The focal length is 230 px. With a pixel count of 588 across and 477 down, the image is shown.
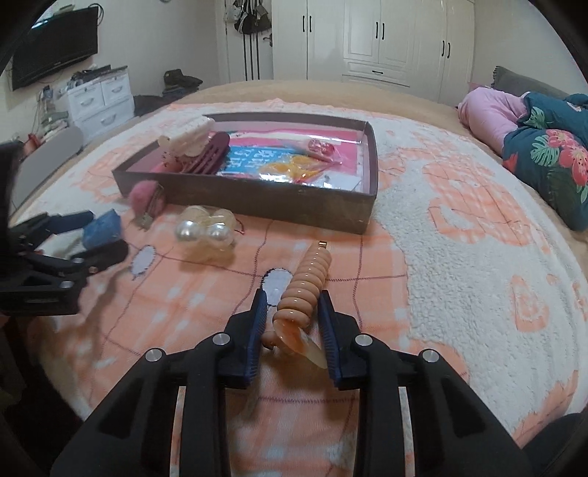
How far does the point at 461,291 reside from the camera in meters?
0.128

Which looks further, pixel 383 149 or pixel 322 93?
pixel 322 93

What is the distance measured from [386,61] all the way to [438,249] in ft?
8.823

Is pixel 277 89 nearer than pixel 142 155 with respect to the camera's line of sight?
No

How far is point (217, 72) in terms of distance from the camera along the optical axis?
2500 millimetres

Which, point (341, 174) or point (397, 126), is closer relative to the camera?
point (341, 174)

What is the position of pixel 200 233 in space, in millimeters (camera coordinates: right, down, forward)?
(-62, -6, 146)

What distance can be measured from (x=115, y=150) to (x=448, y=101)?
3.030 m

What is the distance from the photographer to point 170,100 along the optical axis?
1360 millimetres

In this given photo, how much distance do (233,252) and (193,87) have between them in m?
2.494

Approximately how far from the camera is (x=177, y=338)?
11.0 centimetres

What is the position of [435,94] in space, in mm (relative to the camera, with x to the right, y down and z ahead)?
(1665, -1705, 1791)

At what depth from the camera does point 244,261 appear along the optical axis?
0.158 metres

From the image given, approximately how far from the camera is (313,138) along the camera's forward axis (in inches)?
12.99

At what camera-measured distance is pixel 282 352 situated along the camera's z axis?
0.327 feet

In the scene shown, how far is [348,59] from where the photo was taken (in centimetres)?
182.4

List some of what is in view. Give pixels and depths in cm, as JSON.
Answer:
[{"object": "orange clip", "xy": [307, 282], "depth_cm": 11.8}]

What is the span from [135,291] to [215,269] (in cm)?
6.5
